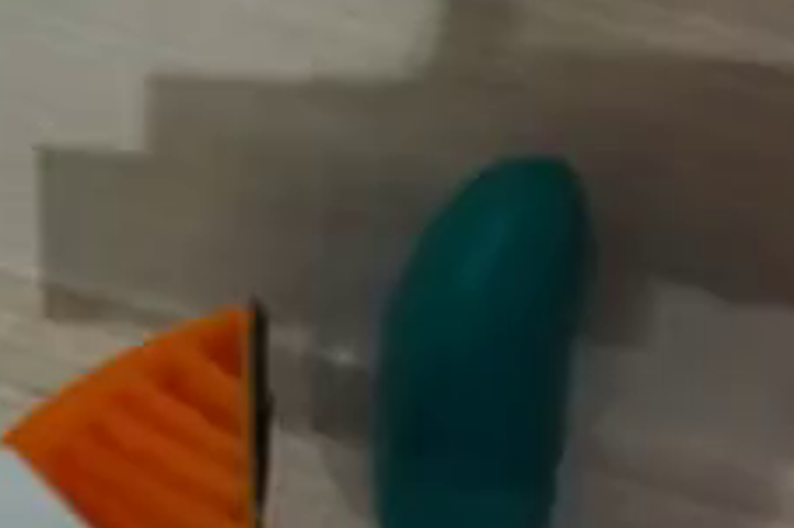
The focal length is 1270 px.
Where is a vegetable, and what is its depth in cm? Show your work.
Position in the image: (484, 389)
Opposite edges: (369, 376), (569, 411)
Apparent size = sqrt((569 - 369)**2 + (411 - 376)**2) = 203 px
Actual size ~ 3.2 cm
Depth = focal length * actual size / apparent size = 1270 * 3.2 / 203 = 20.0 cm
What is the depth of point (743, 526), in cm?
24.3
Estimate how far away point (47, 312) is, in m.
0.230
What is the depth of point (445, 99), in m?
0.205
